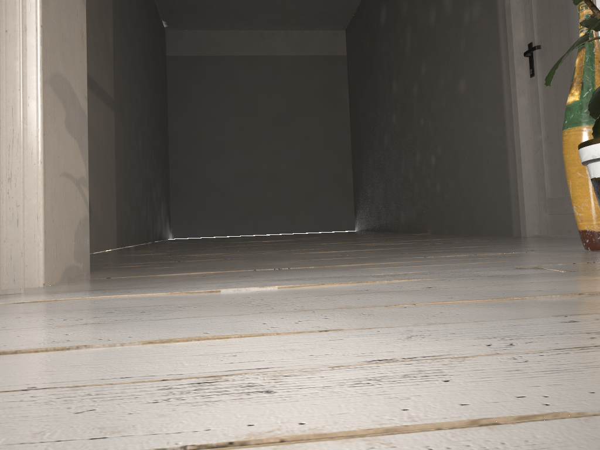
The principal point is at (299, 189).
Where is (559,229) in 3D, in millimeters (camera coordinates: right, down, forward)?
(1466, 225, 2924)

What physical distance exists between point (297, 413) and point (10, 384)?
0.29 meters

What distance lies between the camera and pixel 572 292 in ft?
2.88

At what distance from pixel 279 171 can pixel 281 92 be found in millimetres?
1166

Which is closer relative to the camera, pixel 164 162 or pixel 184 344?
pixel 184 344

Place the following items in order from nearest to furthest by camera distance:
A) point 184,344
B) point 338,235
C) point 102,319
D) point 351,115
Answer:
point 184,344 → point 102,319 → point 338,235 → point 351,115

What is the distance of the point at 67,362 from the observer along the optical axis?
1.82 feet

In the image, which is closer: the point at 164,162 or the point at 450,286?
the point at 450,286

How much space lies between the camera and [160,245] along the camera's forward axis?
433cm

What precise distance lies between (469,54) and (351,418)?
373 centimetres

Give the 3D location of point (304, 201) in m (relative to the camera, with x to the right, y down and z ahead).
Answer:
(0.07, 0.18, 7.53)

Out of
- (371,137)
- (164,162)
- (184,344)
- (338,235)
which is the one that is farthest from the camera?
(164,162)

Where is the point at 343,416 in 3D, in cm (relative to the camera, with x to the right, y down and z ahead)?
(3, 16, 36)

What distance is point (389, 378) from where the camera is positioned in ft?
1.46

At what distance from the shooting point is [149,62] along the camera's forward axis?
5936 mm

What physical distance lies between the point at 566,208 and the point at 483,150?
82cm

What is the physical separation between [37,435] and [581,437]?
0.35 meters

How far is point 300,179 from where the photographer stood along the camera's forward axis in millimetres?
7545

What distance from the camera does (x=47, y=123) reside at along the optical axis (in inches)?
55.4

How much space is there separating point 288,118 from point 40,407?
7280mm

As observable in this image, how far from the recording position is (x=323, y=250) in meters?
2.54

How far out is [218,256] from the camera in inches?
93.8

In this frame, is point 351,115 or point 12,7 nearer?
point 12,7
